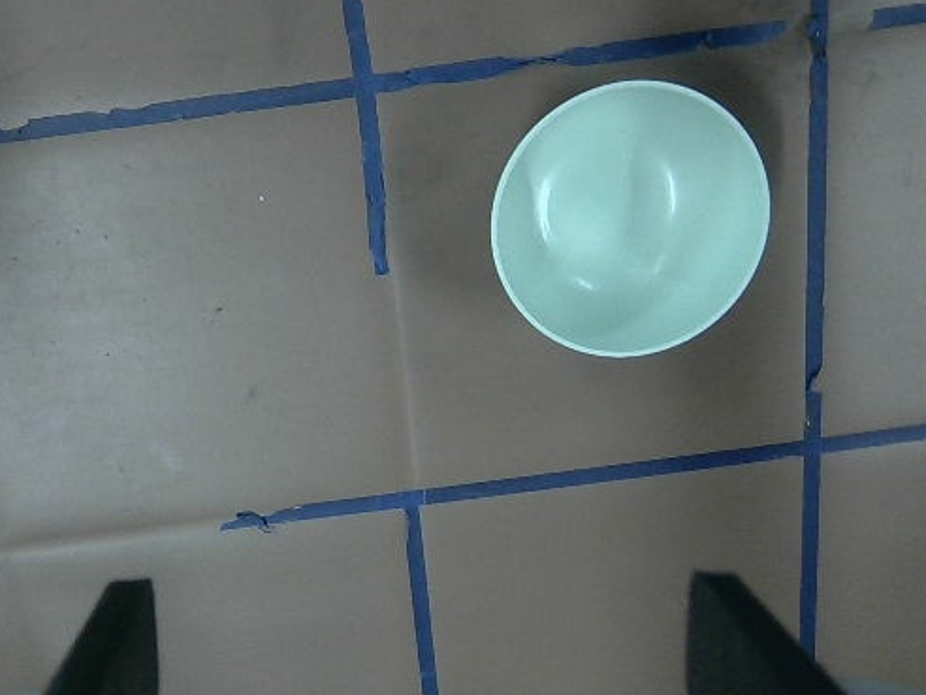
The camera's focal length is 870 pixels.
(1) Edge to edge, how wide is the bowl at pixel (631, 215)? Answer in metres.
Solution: 0.13
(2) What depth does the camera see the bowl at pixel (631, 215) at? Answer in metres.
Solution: 0.47
